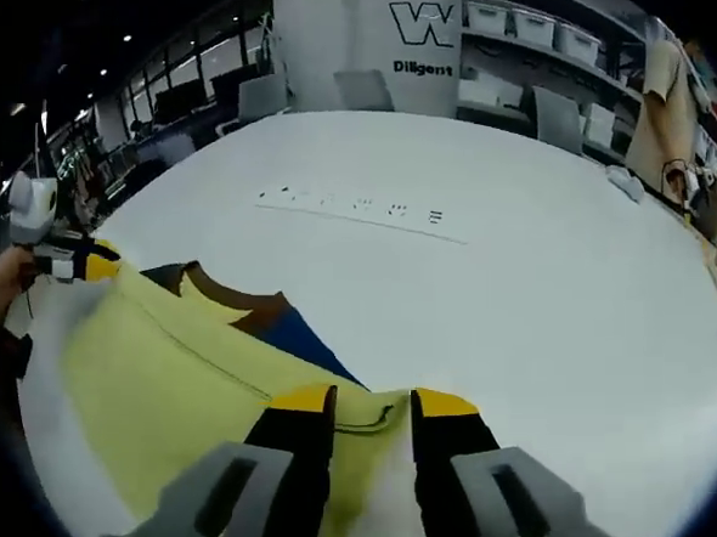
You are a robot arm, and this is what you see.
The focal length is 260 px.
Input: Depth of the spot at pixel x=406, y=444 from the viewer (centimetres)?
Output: 11.7cm.
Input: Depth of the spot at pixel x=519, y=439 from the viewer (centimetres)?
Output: 11.0cm.
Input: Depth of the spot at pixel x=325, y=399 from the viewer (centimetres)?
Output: 9.1cm.
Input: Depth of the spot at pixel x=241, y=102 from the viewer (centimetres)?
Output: 165.1cm.
